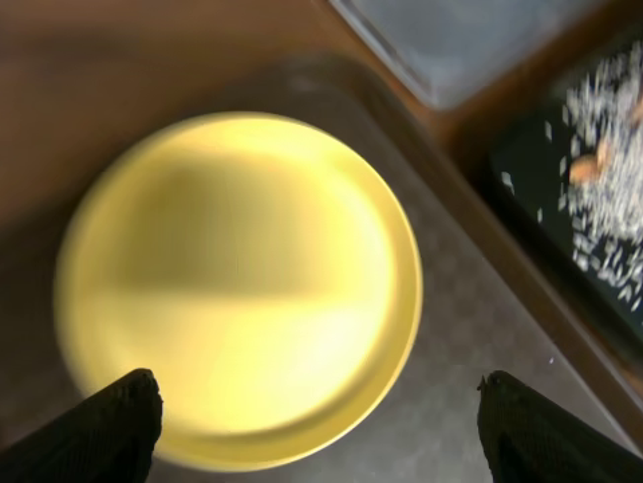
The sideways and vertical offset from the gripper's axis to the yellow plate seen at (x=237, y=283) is 42 mm left and 57 mm down.
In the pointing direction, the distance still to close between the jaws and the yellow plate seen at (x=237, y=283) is 139 mm.
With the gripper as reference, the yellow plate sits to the left.
